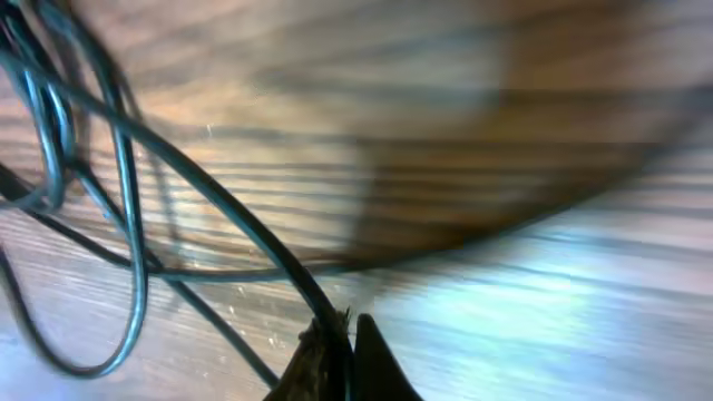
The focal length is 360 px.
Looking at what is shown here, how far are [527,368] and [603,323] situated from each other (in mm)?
24

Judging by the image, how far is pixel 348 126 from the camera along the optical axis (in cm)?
8.4

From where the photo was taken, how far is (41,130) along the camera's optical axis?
0.407 feet

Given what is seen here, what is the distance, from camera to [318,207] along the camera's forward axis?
0.10m

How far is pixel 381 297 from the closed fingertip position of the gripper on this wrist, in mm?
14

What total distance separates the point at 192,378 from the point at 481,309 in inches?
6.02

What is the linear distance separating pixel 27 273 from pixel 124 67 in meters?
0.17

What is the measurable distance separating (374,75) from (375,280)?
0.06 metres

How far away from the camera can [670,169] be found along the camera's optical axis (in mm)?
64

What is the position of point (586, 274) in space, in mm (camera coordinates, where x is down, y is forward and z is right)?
(17, 78, 51)

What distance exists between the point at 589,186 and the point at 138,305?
16.7cm

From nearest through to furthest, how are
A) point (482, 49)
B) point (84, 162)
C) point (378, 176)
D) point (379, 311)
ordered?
point (482, 49) < point (378, 176) < point (379, 311) < point (84, 162)

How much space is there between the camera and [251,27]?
82mm

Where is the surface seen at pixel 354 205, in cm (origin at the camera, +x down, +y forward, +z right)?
(0.2, 9.4, 0.0)

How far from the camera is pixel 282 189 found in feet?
0.33

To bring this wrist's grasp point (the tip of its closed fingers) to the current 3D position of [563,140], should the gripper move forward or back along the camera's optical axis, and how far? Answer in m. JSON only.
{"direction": "back", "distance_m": 0.026}

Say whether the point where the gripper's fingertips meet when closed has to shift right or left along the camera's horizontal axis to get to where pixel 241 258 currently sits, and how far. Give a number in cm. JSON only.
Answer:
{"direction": "left", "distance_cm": 3.8}

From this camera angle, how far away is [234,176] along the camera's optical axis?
10.5 centimetres

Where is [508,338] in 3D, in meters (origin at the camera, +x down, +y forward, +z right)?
(0.036, 0.094, 0.040)

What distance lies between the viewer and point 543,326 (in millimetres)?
88

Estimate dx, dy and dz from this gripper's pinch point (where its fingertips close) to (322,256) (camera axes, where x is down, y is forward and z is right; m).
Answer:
(-0.018, 0.011, -0.009)

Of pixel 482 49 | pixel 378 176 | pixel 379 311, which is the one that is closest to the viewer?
pixel 482 49

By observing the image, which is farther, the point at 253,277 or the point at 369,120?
the point at 253,277

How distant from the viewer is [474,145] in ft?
0.25

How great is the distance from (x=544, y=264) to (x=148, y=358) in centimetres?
19.6

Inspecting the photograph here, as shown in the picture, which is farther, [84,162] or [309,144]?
[84,162]
